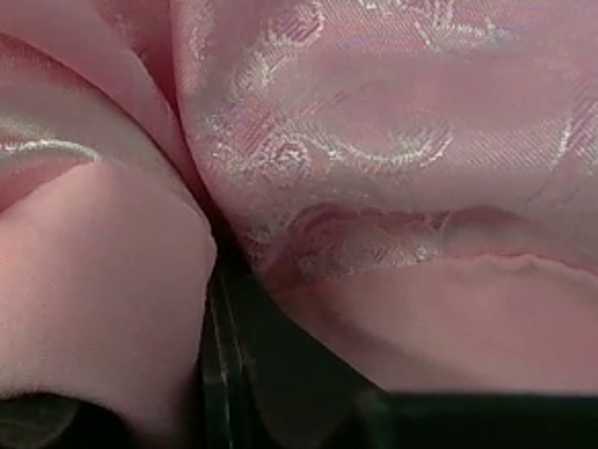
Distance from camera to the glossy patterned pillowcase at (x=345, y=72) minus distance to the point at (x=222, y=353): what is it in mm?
roughly 40 mm
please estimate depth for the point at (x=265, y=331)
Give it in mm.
roughly 100 mm
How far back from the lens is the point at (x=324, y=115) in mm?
roughly 131 mm
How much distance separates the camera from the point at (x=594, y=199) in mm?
roughly 140 mm
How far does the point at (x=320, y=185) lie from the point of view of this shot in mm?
roughly 130 mm
